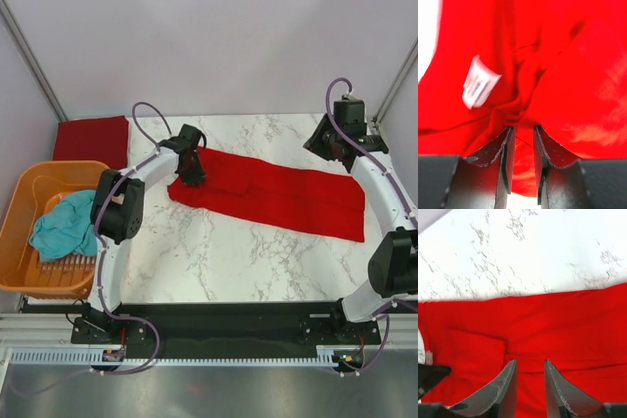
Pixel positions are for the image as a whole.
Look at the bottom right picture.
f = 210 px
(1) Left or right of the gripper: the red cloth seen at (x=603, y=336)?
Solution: right
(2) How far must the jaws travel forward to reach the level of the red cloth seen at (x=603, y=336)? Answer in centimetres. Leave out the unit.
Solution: 12.8
